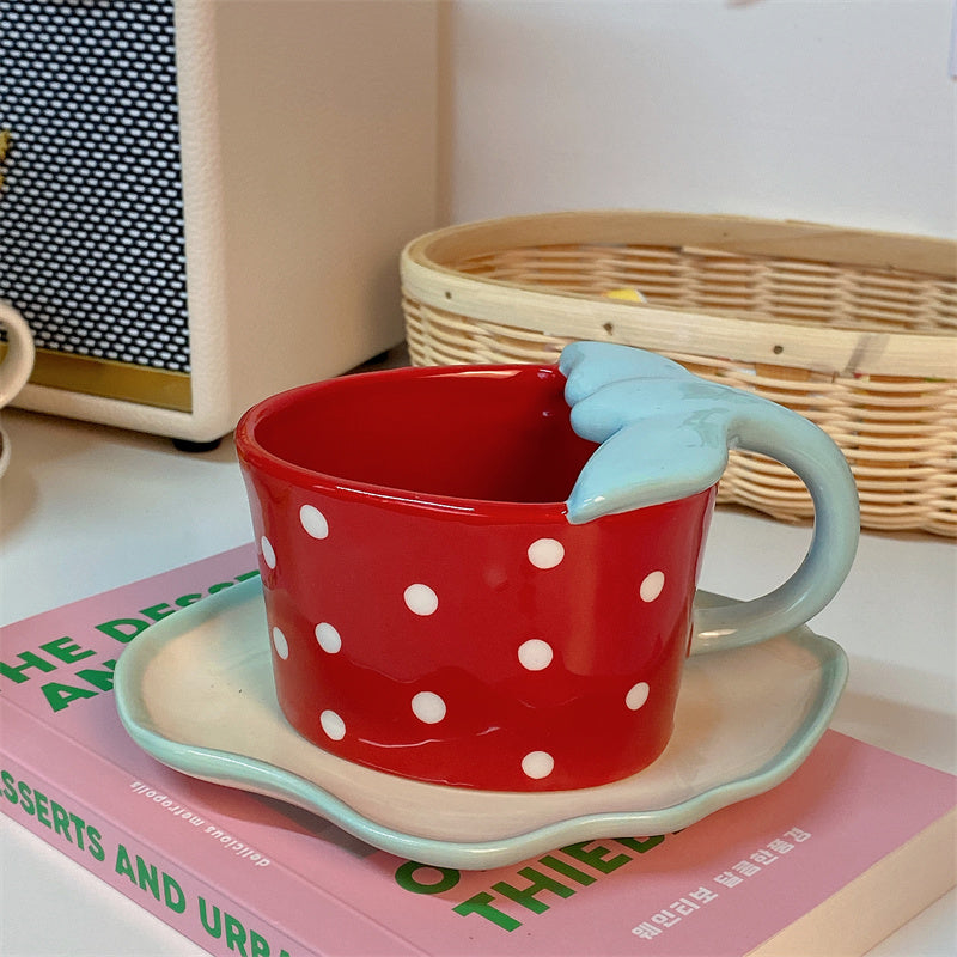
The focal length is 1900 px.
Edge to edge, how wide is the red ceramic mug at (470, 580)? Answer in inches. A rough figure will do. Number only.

4

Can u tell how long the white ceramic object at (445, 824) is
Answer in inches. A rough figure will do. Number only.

6

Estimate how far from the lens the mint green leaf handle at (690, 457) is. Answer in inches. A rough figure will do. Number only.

15

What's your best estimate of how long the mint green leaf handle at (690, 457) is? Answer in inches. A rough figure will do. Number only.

3

